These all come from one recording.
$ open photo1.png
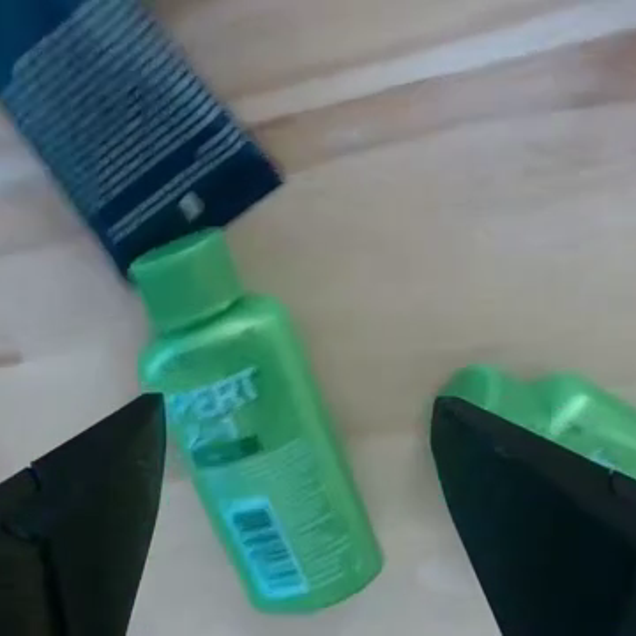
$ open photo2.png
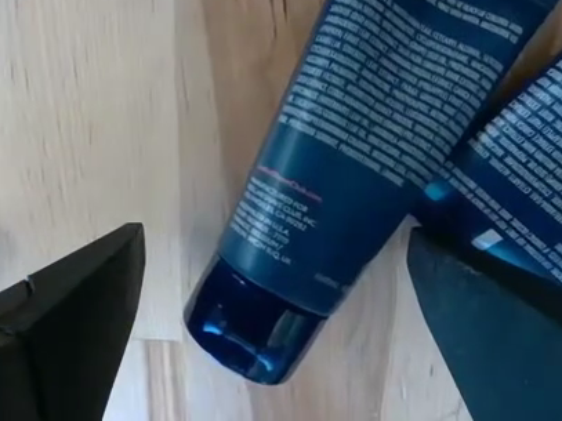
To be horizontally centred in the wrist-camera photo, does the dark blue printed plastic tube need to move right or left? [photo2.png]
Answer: Left
